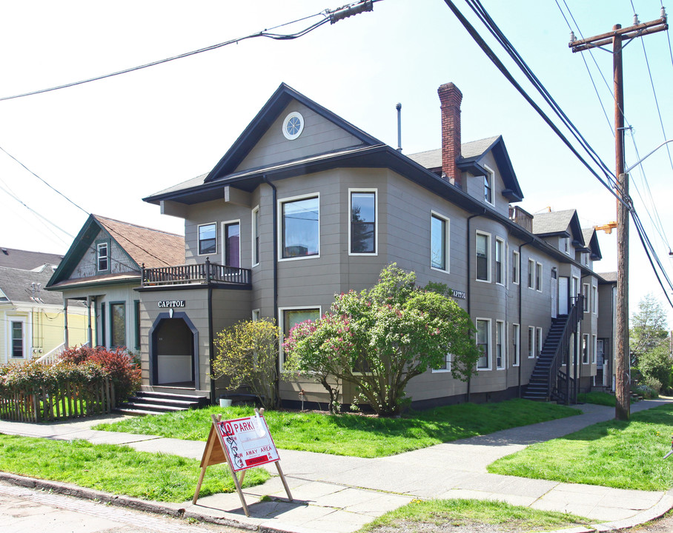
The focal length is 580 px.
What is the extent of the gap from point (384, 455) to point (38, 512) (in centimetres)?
583

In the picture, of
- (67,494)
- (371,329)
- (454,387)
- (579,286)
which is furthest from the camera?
(579,286)

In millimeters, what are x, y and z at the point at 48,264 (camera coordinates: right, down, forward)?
(-20137, -130, 40406)

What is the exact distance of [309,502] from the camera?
297 inches

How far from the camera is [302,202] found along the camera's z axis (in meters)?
16.8

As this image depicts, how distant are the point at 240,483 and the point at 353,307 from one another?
22.4ft

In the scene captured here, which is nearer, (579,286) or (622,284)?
(622,284)

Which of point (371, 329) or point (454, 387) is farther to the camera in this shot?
point (454, 387)

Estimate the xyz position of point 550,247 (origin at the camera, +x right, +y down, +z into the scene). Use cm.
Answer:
(1032, -91, 2789)

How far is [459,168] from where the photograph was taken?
66.5 ft

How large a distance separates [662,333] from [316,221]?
55706 millimetres

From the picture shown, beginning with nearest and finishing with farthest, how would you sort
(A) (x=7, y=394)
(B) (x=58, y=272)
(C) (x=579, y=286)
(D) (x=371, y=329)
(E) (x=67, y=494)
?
(E) (x=67, y=494)
(D) (x=371, y=329)
(A) (x=7, y=394)
(B) (x=58, y=272)
(C) (x=579, y=286)

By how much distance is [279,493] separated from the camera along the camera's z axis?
7.93 metres

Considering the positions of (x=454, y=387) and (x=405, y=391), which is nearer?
(x=405, y=391)

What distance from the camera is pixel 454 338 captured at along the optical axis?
13.7 meters

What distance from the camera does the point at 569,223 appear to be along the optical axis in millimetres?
31891

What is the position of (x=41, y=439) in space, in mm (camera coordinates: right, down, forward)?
(-6274, 3686, 12305)

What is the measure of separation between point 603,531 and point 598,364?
37.6 m

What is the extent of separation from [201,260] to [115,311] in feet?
16.5

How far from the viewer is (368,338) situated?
13.3 metres

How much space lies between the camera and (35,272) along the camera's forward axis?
36844 mm

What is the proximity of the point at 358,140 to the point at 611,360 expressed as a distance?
106 ft

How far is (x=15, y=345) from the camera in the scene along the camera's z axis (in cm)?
3312
